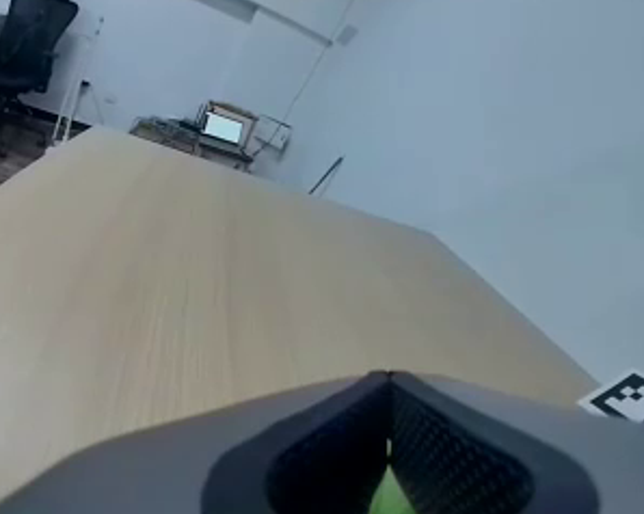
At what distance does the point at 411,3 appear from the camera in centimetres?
150.0

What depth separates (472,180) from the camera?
942 mm

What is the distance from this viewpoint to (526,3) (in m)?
0.79

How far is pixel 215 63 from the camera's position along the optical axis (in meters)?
2.30

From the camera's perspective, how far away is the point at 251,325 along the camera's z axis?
36.0 centimetres

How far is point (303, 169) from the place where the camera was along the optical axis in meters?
2.32

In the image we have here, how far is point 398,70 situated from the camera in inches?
57.88

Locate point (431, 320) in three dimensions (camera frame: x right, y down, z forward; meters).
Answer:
(0.176, 0.108, 0.516)

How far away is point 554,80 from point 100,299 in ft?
3.60

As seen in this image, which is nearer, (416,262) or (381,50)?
(416,262)

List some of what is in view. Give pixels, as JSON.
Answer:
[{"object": "vegetable", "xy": [387, 512]}]

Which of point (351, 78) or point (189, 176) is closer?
point (189, 176)

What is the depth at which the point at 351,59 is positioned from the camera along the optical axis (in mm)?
2064

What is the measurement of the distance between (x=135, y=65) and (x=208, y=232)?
255.8cm

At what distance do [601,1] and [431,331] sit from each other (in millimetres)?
1043

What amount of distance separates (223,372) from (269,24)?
271.7 centimetres

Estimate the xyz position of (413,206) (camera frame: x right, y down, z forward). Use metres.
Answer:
(0.345, -0.190, 1.185)

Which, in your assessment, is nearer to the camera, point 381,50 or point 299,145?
point 381,50
